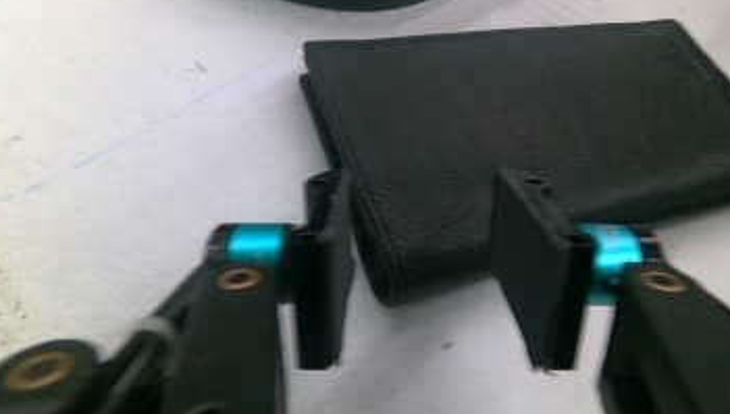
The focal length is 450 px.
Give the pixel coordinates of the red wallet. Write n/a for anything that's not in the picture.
n/a

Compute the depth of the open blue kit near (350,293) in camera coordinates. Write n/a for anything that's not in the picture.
n/a

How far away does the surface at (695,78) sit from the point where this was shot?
7.5 inches.

